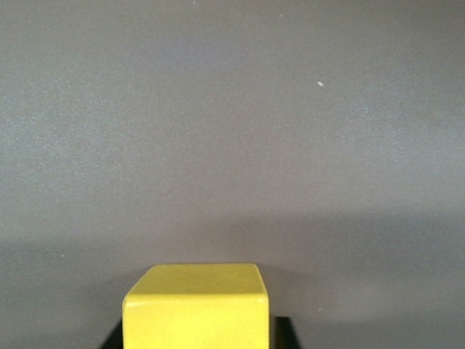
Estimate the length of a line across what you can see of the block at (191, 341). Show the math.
Physical size ~ 4.9 cm
Endpoints: (124, 341), (268, 341)
Size in pixels = 268 - 124 = 144 px
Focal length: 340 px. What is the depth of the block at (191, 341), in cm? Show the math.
Distance = focal length * physical size / size in pixels = 340 * 4.9 / 144 = 11.6 cm
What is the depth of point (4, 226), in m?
0.155
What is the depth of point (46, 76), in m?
0.151
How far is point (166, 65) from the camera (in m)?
0.152
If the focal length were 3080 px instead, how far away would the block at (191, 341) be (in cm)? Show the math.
Distance = focal length * physical size / size in pixels = 3080 * 4.9 / 144 = 104.8 cm
